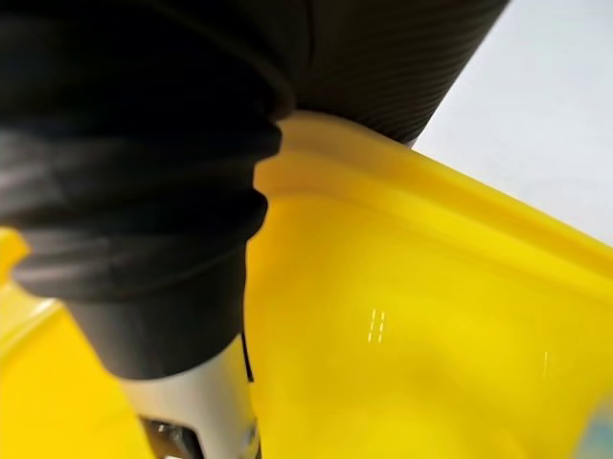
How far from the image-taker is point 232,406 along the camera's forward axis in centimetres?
7.3

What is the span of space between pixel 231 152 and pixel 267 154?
13 millimetres

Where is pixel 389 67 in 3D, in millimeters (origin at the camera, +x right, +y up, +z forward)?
(23, 43, 73)

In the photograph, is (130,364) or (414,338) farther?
(414,338)

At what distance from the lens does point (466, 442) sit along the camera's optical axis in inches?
6.79

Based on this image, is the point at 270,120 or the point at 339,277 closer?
the point at 270,120

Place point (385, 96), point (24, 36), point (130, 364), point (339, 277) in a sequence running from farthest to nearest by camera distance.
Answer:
point (339, 277)
point (385, 96)
point (130, 364)
point (24, 36)

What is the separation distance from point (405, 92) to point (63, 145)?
8.9 cm

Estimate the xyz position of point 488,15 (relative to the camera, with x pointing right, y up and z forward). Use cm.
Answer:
(5.5, 6.5, 8.3)

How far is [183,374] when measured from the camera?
0.201 ft

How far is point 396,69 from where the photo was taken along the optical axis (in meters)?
0.073

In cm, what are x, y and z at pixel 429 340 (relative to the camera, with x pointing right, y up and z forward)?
(8.1, -6.3, 17.9)

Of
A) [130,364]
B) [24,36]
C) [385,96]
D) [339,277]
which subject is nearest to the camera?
[24,36]

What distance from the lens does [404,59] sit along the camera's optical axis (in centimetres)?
6.9

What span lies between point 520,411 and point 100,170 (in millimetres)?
248

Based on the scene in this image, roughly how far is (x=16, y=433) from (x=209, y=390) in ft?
0.483

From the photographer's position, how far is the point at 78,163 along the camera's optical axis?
0.041 metres

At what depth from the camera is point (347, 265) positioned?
173 mm

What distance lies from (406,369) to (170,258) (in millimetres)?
165

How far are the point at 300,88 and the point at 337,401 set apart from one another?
0.503 ft

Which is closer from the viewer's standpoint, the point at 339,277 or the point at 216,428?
the point at 216,428

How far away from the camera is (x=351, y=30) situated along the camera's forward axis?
6.0 cm

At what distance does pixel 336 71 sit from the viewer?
77 millimetres
